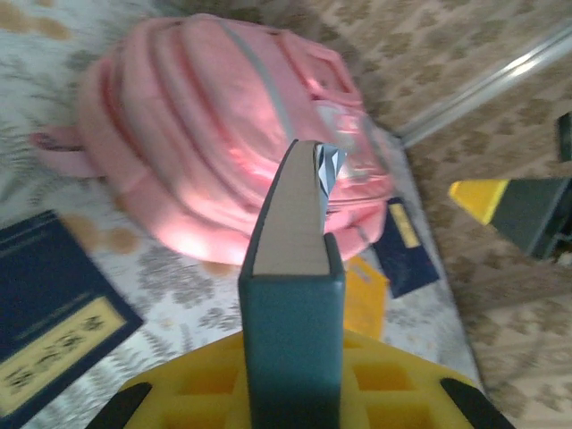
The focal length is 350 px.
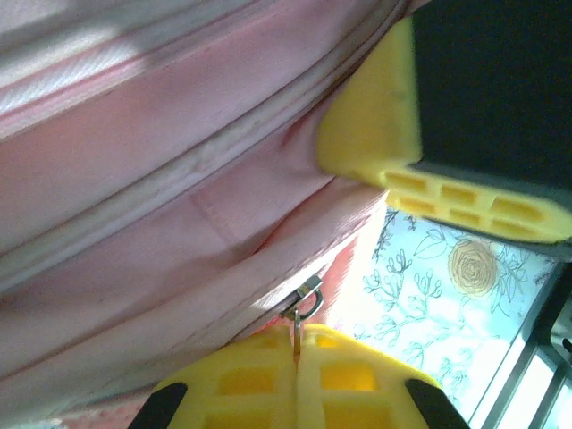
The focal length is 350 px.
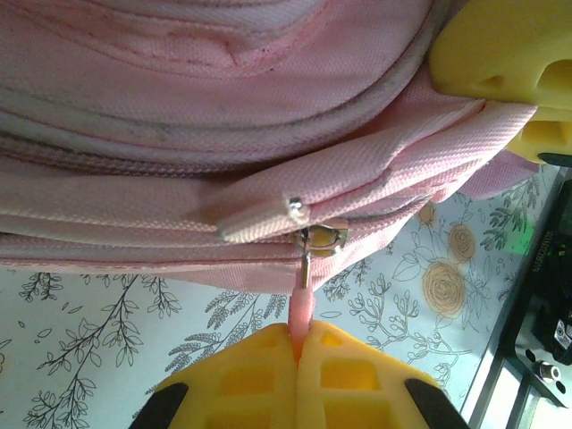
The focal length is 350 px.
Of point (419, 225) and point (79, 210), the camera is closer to point (79, 210).
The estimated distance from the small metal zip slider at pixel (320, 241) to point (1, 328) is 5.8 inches.
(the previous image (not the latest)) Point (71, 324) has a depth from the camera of 3.2 inches.
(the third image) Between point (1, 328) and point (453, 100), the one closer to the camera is point (453, 100).
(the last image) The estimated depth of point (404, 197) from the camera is 3.1 inches.
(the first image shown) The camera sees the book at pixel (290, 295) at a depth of 1.9 inches.
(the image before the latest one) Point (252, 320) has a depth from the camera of 3.3 inches.
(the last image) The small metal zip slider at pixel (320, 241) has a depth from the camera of 3.1 inches.
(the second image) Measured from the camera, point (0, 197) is 2.9 inches away.
